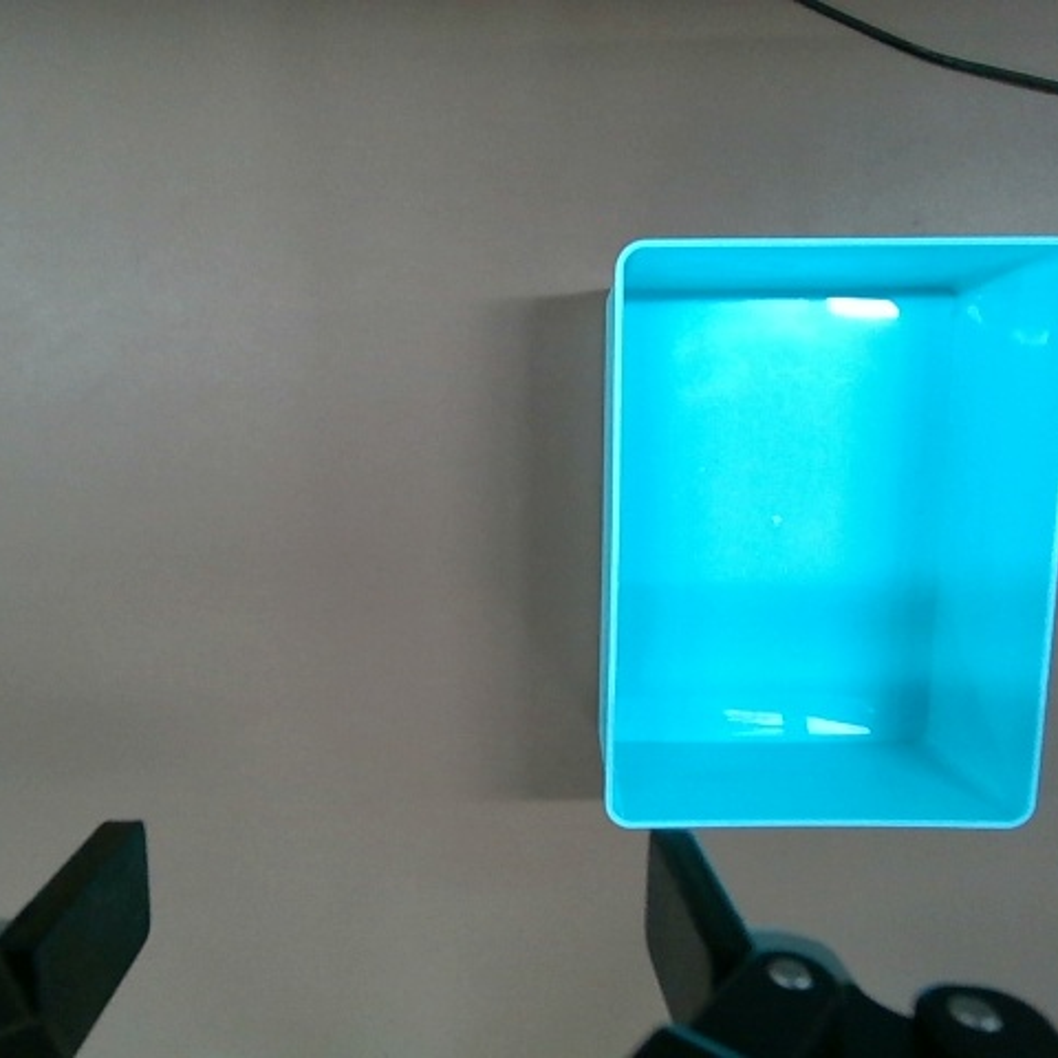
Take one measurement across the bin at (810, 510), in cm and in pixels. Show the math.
Physical size ≈ 32.2 cm
Edges: (840, 825), (847, 241)
Size in pixels = √((847 - 840)² + (825 - 241)²) = 584 px
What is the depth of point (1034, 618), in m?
0.469
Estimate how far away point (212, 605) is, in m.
0.575
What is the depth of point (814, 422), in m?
0.546
